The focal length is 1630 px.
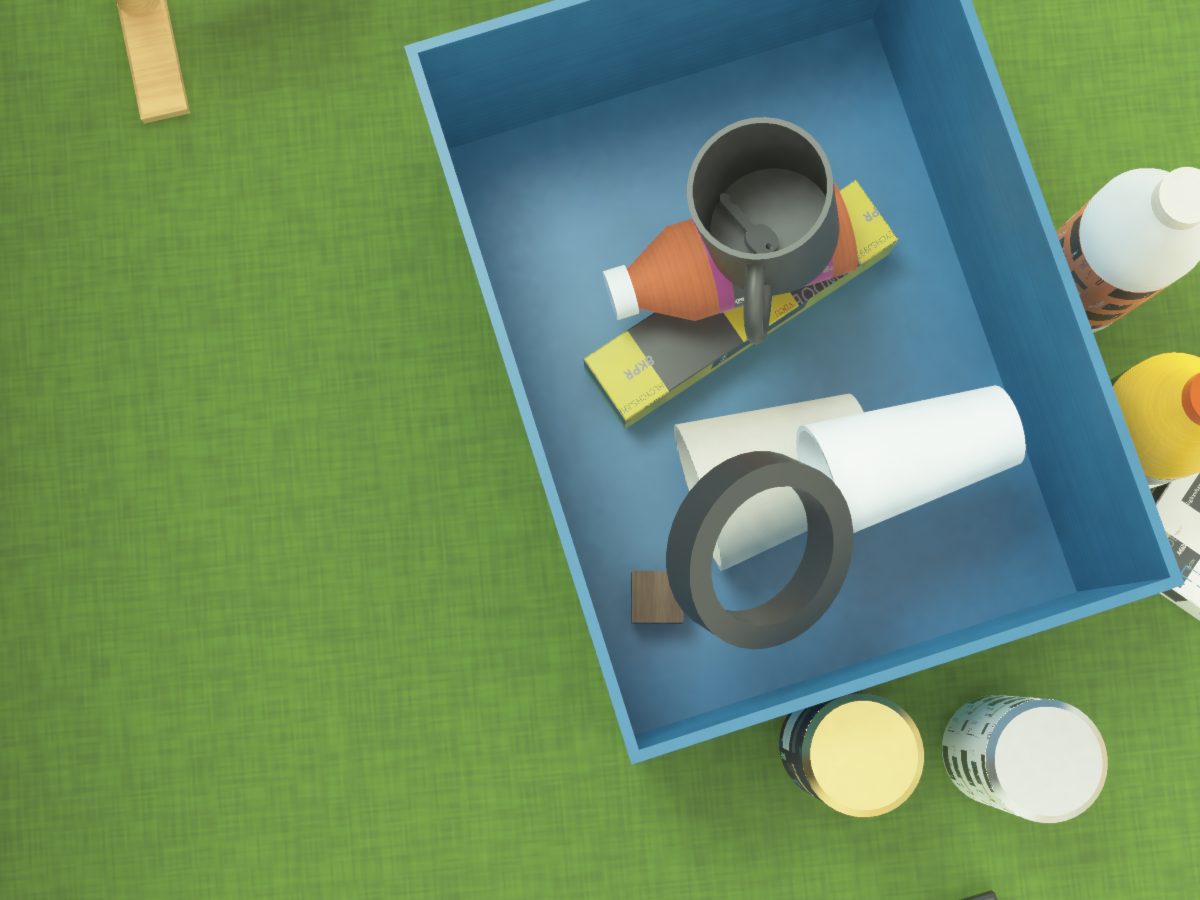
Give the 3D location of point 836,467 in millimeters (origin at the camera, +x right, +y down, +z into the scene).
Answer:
(126, 9, 870)

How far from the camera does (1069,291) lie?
2.826 ft

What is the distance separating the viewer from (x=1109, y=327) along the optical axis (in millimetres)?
1032

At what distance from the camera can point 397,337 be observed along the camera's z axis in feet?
3.383

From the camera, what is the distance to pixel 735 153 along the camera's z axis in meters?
0.891

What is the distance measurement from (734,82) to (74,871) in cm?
64.1

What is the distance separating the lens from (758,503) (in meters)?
0.930

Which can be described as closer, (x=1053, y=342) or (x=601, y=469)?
(x=1053, y=342)

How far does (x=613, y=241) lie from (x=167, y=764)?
16.78 inches

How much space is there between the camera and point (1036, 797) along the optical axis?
874 millimetres

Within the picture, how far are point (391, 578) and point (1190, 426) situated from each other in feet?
1.559

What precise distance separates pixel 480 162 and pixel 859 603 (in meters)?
0.367

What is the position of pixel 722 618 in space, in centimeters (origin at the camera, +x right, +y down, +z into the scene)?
(6.3, 8.7, 84.2)

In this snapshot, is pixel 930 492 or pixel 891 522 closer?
pixel 930 492

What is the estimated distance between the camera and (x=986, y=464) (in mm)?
893

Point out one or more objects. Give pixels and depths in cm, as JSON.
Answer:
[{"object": "cube", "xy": [653, 599], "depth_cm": 97.6}]

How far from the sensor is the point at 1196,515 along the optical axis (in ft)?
3.237
